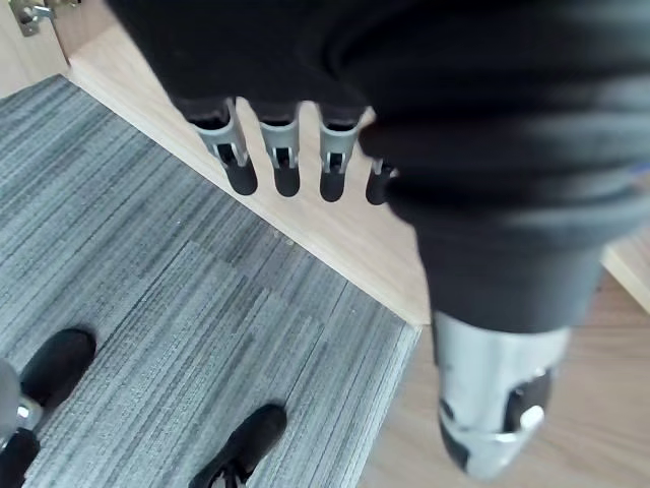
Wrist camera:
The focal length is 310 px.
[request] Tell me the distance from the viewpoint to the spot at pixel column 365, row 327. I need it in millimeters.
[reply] About 679 millimeters.
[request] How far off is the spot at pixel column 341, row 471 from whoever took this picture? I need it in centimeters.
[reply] Somewhere near 59.8 centimeters.
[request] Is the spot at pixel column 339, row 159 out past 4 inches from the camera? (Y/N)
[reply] Y
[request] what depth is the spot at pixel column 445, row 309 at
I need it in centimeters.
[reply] It's roughly 6.2 centimeters from the lens.
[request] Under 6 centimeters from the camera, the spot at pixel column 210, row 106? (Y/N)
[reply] N
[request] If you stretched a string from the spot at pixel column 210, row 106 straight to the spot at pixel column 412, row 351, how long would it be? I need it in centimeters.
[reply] Approximately 69.6 centimeters.
